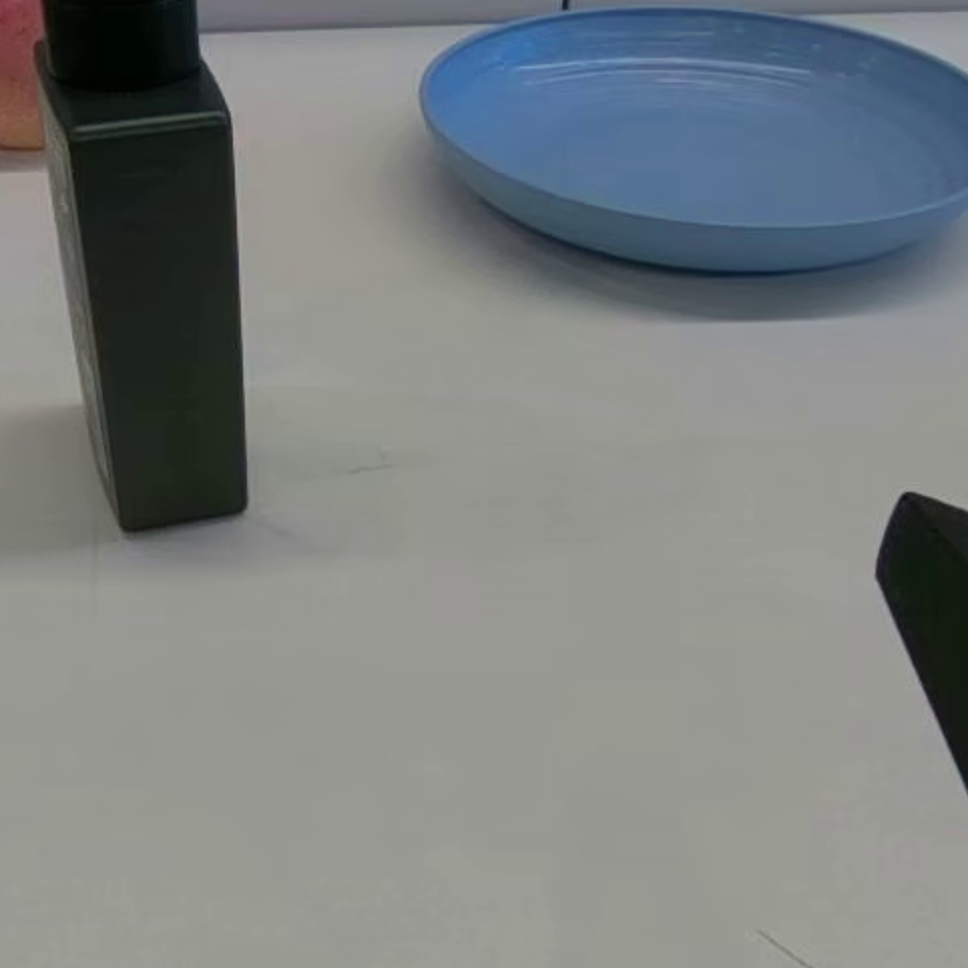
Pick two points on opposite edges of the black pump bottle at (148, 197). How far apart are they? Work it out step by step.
Actual span ≈ 3.7 cm
Opposite edges: (53, 197), (233, 197)
Span in the image = 233 - 53 = 180 px
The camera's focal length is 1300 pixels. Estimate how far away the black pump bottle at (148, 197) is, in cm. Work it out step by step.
Depth = focal length × actual span / span in the image = 1300 × 3.7 / 180 = 26.7 cm
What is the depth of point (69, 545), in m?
0.315
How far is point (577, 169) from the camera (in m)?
0.460
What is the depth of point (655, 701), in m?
0.272
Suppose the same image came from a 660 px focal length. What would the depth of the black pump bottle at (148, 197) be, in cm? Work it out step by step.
Depth = focal length × actual span / span in the image = 660 × 3.7 / 180 = 13.6 cm
